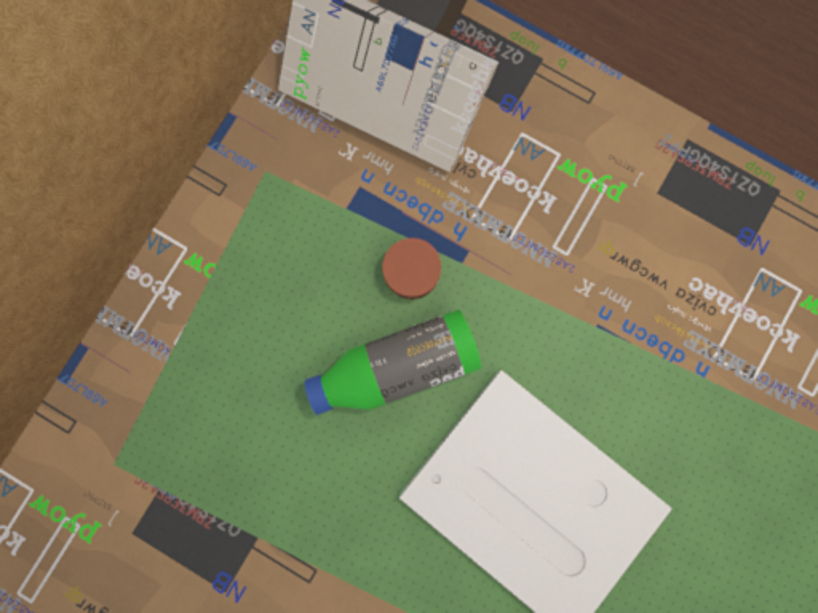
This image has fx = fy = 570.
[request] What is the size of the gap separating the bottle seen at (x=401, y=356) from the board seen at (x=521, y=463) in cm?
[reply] 1.6
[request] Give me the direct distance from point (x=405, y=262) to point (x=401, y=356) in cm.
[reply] 8.0
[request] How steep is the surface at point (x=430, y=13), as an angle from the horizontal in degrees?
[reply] 1
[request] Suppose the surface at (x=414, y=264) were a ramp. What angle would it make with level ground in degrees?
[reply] 0
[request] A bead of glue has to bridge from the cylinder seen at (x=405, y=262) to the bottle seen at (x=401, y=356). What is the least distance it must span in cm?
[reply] 2.1
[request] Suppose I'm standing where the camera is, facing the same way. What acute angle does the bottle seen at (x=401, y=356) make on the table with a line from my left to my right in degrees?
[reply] 20
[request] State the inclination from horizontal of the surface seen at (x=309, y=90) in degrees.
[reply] 46
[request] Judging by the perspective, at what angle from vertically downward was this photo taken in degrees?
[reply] 5
